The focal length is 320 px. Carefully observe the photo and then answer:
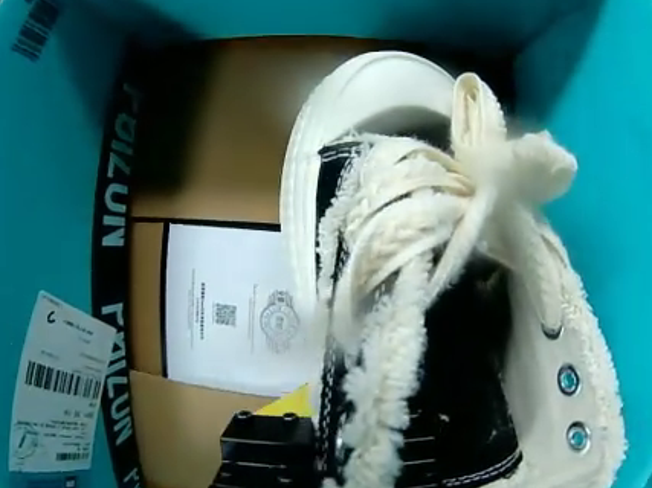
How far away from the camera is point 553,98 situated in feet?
0.417

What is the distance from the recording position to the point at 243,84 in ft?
0.648

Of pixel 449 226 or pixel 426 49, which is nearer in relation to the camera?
pixel 449 226

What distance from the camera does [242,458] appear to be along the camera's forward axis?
2.66 inches

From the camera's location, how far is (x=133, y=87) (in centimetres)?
18.7

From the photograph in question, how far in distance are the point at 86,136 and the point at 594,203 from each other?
0.266m

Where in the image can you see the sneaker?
(529, 348)

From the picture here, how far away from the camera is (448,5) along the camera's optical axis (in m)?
0.139

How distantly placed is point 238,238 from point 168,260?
0.054 m

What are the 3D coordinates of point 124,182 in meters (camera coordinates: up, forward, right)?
(0.046, 0.192, -0.142)

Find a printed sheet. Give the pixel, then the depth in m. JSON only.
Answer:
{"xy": [229, 310], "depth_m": 0.201}

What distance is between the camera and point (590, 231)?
101 mm

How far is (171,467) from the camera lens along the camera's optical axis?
199 mm

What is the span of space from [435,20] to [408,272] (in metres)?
0.174

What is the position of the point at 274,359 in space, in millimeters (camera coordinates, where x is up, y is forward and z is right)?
(-75, 200, -34)

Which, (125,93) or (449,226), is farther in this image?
(125,93)

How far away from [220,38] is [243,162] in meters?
0.104

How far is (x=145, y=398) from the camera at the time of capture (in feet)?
0.662

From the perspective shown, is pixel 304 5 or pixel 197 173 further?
pixel 197 173
